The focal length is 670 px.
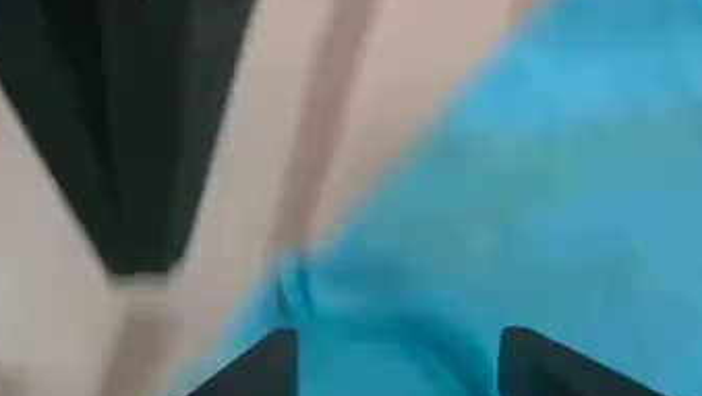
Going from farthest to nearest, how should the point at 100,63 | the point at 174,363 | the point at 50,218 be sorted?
the point at 50,218, the point at 174,363, the point at 100,63

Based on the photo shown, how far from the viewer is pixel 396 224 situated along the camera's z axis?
194 mm

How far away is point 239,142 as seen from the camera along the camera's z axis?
0.210 m

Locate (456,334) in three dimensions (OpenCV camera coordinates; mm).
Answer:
(28, 37, 180)

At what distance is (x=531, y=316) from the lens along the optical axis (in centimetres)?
18.1

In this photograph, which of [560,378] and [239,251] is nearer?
[560,378]

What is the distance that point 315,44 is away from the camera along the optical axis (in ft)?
0.732

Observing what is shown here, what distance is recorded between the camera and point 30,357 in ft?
0.605

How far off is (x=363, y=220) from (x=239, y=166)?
0.042 metres

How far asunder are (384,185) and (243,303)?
2.10 inches

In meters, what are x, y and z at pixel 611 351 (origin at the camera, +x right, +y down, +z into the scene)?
(0.068, 0.040, 0.175)

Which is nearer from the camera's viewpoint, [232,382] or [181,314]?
[232,382]

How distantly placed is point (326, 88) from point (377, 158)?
30 mm

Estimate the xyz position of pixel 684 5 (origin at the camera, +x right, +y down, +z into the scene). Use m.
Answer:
(0.106, -0.061, 0.220)

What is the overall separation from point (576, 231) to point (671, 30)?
0.077 m

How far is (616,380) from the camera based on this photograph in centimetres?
8.4

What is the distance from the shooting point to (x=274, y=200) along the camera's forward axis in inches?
7.89

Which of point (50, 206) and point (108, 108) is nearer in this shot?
point (108, 108)

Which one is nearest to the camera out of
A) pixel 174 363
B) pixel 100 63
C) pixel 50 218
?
pixel 100 63

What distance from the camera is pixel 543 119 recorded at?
0.206m

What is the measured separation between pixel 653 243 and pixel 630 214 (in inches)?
0.40

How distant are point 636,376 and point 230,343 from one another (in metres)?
0.108

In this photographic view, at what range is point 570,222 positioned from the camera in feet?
0.627
